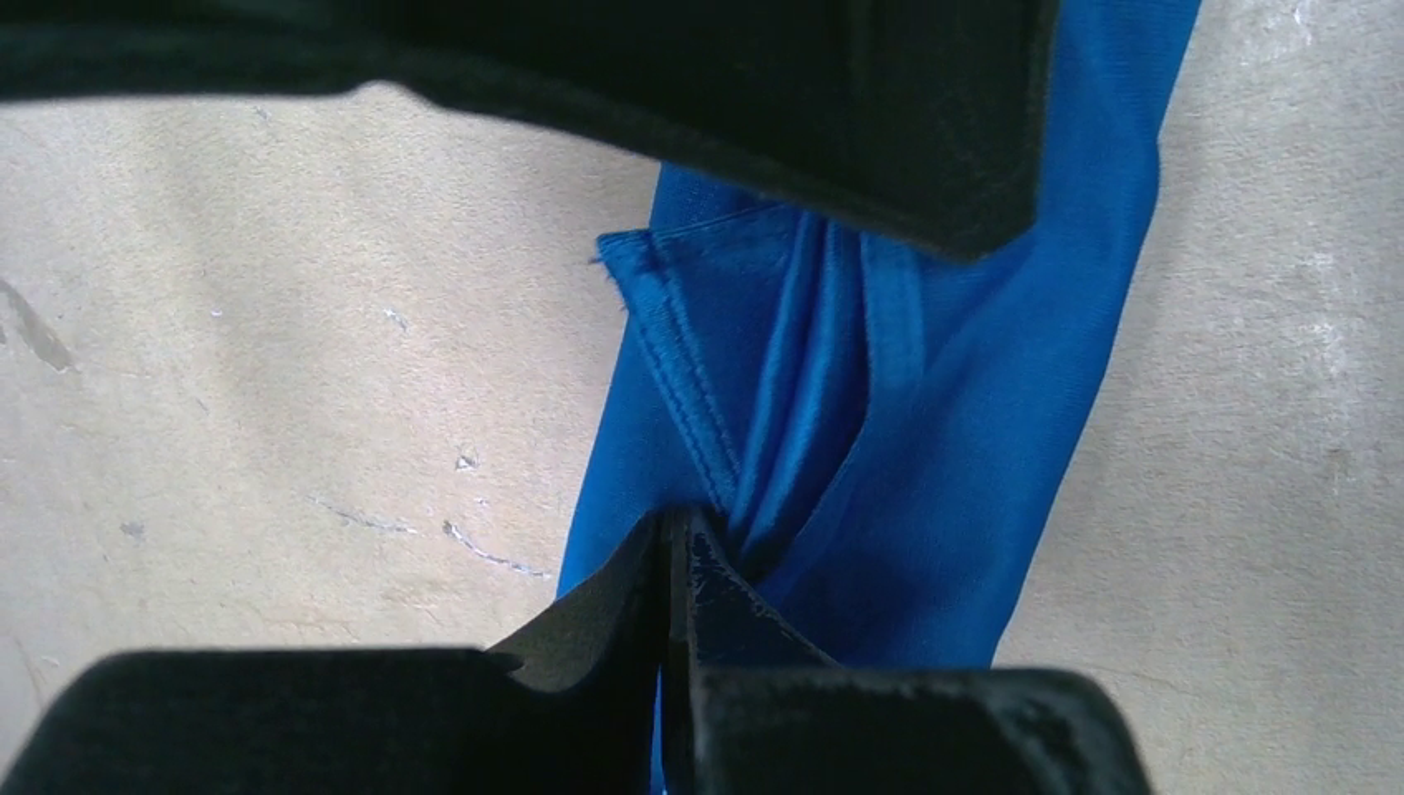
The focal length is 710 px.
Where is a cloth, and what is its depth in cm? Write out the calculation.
Location: (855, 385)
Opposite edges: (626, 232), (1108, 354)
Apparent span = √((1108 - 626)² + (354 - 232)²) = 497 px
Actual span ≈ 8.7 cm
Distance from the camera = focal length × actual span / apparent span = 710 × 8.7 / 497 = 12.4 cm
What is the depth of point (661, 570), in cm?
11.2
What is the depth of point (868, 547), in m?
0.134
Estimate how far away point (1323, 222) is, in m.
0.105
